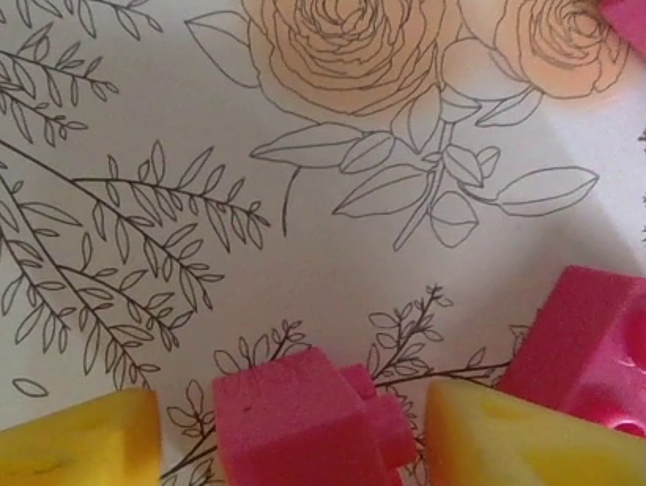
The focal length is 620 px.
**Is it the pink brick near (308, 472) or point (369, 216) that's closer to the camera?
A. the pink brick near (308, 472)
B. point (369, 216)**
A.

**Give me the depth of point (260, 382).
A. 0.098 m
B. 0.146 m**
A.

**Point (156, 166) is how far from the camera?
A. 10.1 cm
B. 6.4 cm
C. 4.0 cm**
A.

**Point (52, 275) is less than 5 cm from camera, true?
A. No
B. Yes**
A.

